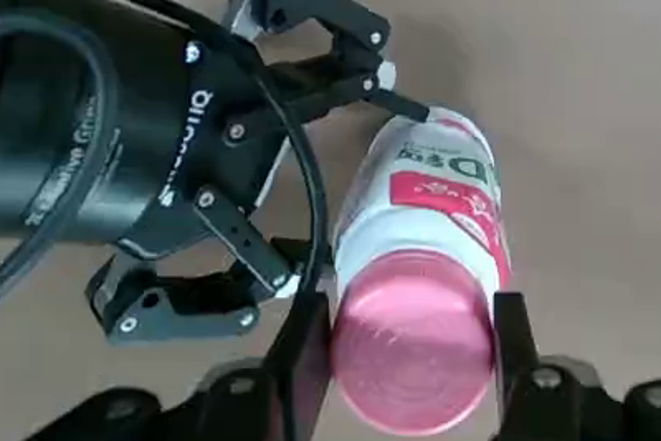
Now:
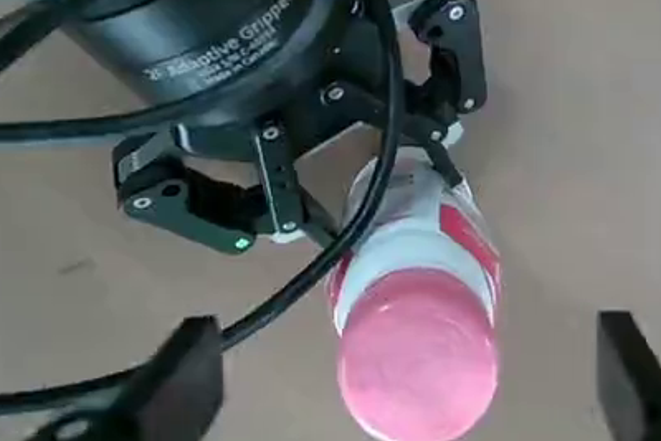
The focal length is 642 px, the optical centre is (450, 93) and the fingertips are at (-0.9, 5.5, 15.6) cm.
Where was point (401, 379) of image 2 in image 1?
[399, 373]
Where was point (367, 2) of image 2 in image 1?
[205, 38]
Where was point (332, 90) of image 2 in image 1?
[232, 129]
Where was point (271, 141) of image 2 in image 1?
[211, 206]
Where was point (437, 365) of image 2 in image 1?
[425, 349]
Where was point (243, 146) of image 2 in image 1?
[196, 226]
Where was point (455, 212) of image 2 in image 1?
[405, 174]
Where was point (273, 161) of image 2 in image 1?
[224, 224]
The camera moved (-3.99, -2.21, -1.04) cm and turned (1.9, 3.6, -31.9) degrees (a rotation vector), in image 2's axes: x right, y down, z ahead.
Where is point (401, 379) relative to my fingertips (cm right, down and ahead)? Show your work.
In image 1: (399, 373)
Lens distortion: small
Without the rotation = (399, 373) rotated by (-1.9, -3.6, 31.9) degrees = (209, 319)
Shift in x = 209 - 401 = -192 px
Pixels from centre = 209 - 450 = -241 px
Depth = (focal length · move right - pixels from centre · move ahead) / shift = (642 · (-3.99) - (-241) · (-1.04)) / (-192) = (-2561.58 - 250.64) / (-192) = -2812.22 / (-192) = 14.6 cm
Right of the camera = (x - centre x) · depth / focal length = (401 - 450) · 14.6 / 642 = -1.1 cm
Down from the camera = (y - centre y) · depth / focal length = (379 - 93) · 14.6 / 642 = 6.5 cm
Offset = (right, down, depth) - fingertips = (-1.1, 6.5, 14.6) - (-0.9, 5.5, 15.6) = (-0.2, 1.0, -1.0) cm
Between the fingers? yes
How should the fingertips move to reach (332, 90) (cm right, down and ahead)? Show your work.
In image 1: (232, 129)
Lens distortion: small
Without the rotation = (232, 129) rotated by (-1.9, -3.6, 31.9) degrees = (197, 16)
Shift in x = 197 - 332 = -135 px
Pixels from centre = 197 - 450 = -253 px
Depth = (focal length · move right - pixels from centre · move ahead) / shift = (642 · (-3.99) - (-253) · (-1.04)) / (-135) = (-2561.58 - 263.12) / (-135) = -2824.7 / (-135) = 20.9 cm
Right of the camera = (x - centre x) · depth / focal length = (332 - 450) · 20.9 / 642 = -3.8 cm
Down from the camera = (y - centre y) · depth / focal length = (90 - 93) · 20.9 / 642 = -0.1 cm
Offset = (right, down, depth) - fingertips = (-3.8, -0.1, 20.9) - (-0.9, 5.5, 15.6) = (-2.9, -5.6, 5.3) cm
Between the fingers? no
